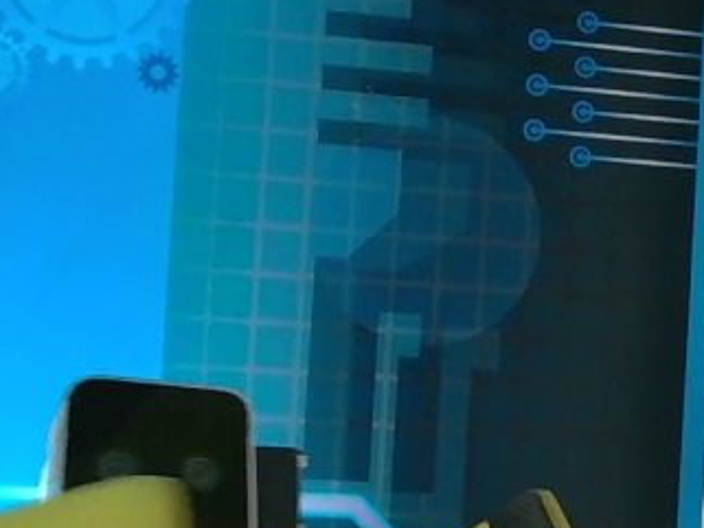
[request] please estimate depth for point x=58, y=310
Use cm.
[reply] 68.8 cm
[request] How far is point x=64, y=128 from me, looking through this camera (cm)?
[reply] 70.3 cm
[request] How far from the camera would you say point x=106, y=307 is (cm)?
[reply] 68.7 cm
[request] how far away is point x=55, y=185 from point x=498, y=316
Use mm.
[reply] 352 mm
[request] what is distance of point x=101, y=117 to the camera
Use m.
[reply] 0.703 m
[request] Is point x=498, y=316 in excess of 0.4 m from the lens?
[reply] Yes
